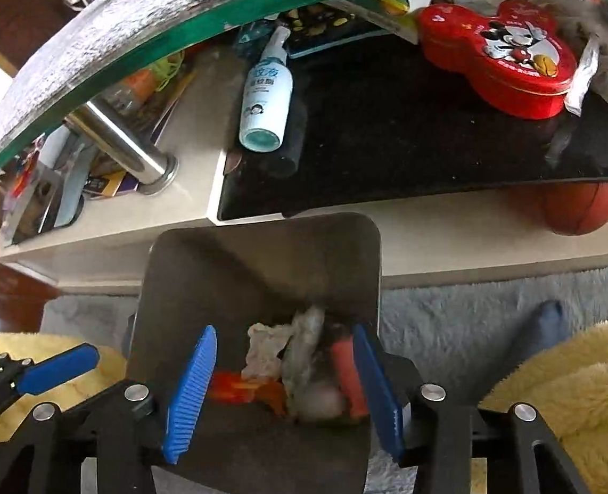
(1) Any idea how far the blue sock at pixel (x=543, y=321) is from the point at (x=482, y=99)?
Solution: 26.7 cm.
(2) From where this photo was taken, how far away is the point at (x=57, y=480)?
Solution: 3.7 cm.
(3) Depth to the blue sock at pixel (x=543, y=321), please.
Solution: 31.4 cm.
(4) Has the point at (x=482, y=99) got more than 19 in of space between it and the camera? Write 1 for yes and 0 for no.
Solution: 0
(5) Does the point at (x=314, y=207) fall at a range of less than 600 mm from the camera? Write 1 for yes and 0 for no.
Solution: 1
